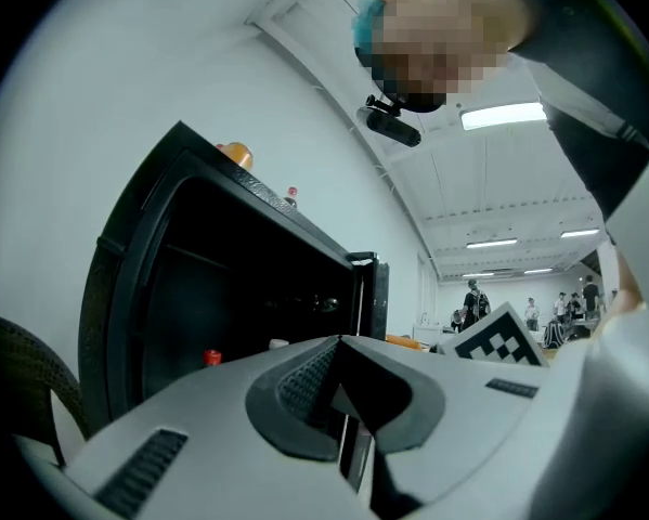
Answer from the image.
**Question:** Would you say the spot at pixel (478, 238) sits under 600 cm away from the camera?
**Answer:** Yep.

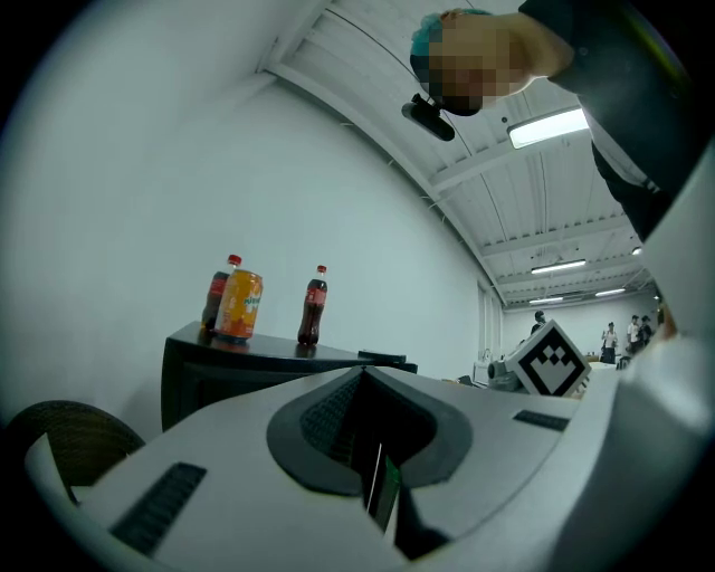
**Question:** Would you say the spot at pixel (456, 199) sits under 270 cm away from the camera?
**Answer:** Yep.

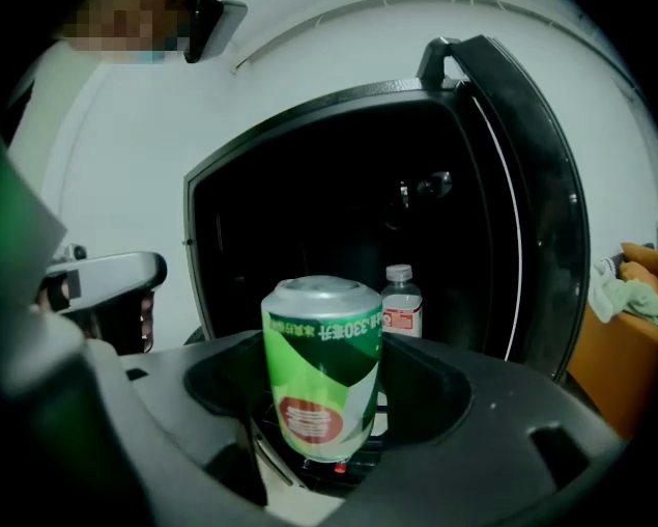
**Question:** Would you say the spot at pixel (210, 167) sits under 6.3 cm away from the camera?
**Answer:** Nope.

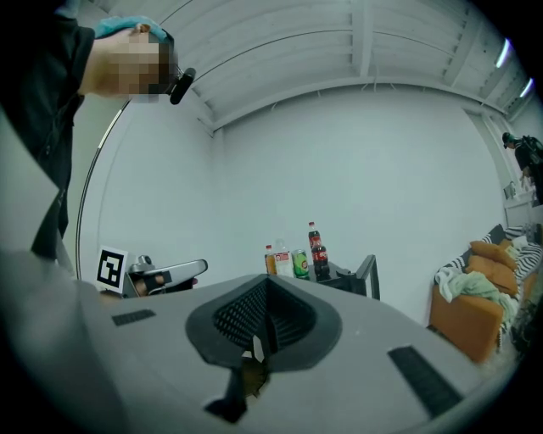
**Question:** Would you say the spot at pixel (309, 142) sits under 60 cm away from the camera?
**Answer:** Nope.

